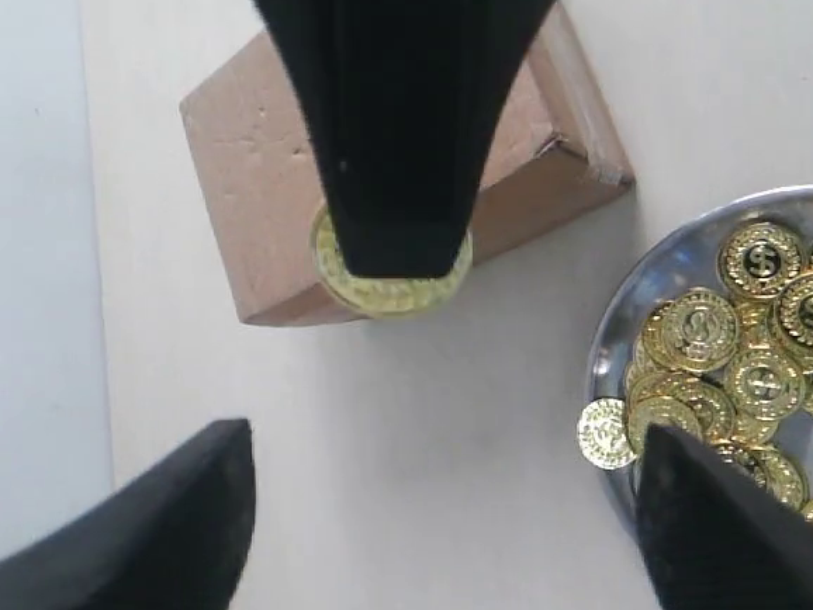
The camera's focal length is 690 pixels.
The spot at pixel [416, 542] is 0 mm above the table.
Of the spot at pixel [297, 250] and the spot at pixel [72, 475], the spot at pixel [297, 250] is higher.
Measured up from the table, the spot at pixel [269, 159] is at 105 mm.
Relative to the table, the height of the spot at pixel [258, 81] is 105 mm.
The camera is 349 mm above the table.
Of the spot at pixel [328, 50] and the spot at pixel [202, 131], the spot at pixel [328, 50] is higher.
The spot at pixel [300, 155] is 105 mm above the table.
